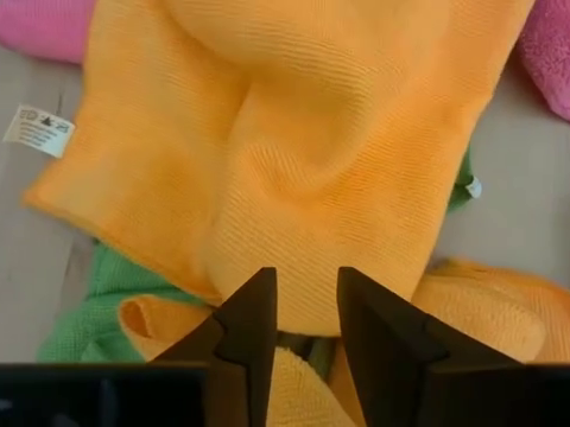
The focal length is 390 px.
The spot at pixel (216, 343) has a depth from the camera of 63 millimeters.
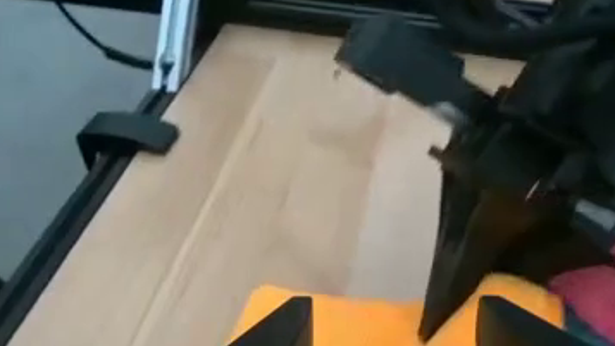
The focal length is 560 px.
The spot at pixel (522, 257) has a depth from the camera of 222 millimeters.
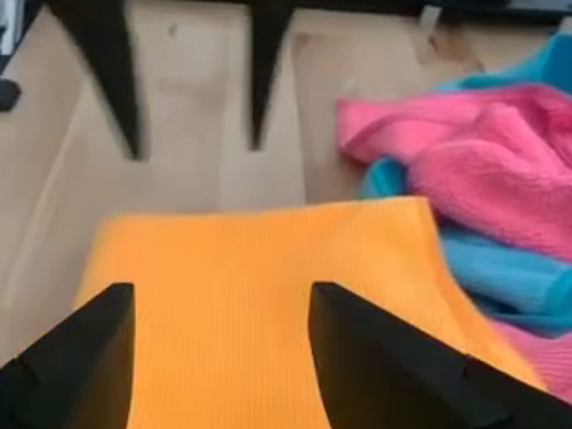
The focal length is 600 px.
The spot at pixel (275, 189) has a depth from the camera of 328 millimeters.
